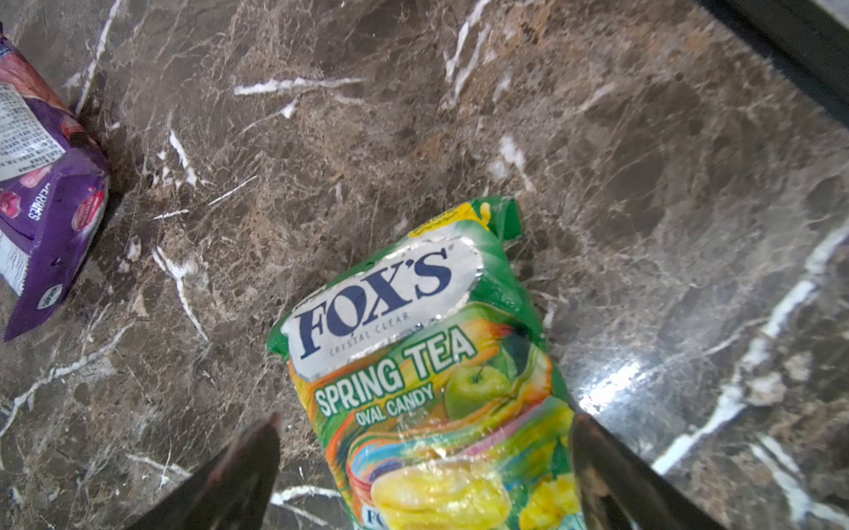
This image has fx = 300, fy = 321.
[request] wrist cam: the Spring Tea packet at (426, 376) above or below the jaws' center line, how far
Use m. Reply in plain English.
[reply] Looks like 0.008 m up.
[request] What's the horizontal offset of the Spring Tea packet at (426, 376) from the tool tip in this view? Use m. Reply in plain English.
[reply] It comes to 0.002 m to the right.
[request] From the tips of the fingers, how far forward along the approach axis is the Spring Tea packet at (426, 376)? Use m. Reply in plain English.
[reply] Around 0.013 m to go.
